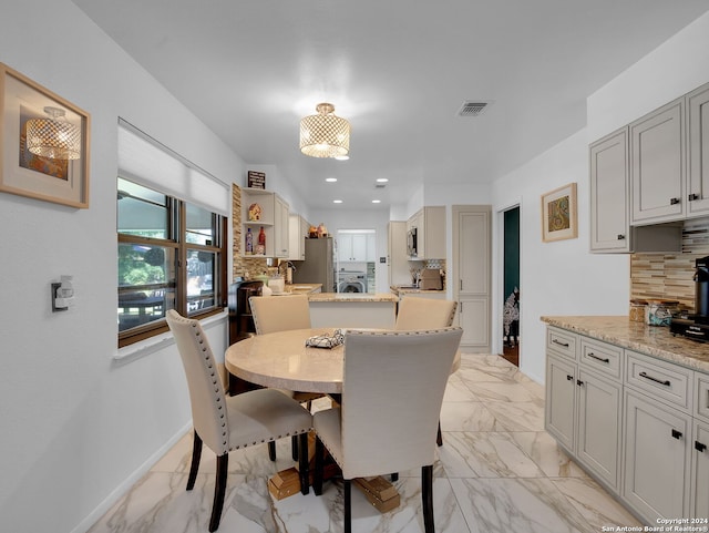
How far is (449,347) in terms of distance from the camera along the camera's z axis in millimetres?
1410

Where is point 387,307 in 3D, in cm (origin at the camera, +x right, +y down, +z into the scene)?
(35, 43, 384)

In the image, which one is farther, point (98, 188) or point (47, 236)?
point (98, 188)

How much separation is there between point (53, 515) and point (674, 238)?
3318mm

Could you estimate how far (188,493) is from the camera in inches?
75.6

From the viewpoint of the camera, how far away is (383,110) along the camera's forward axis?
270 cm

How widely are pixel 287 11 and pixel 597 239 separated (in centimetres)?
220

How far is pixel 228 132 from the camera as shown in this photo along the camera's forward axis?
3146 millimetres

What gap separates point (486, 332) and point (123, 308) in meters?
4.28

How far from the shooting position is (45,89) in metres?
1.44

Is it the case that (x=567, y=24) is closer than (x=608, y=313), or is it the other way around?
(x=567, y=24)

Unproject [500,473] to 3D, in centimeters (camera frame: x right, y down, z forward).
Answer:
(85, 121, 213)

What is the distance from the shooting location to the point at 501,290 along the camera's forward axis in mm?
4863

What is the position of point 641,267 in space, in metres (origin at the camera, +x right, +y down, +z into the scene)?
(1.87, 0.01, 2.36)

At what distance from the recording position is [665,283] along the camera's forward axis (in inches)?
86.0

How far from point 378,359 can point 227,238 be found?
8.54ft

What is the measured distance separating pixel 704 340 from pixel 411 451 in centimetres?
141

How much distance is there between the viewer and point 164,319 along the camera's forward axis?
2.57 m

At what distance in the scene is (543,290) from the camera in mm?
3664

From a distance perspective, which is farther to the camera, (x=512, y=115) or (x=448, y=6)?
(x=512, y=115)

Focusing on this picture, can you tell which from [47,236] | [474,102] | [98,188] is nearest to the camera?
[47,236]

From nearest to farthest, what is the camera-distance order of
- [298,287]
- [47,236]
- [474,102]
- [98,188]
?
[47,236]
[98,188]
[474,102]
[298,287]

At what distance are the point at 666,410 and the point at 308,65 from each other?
2.42 meters
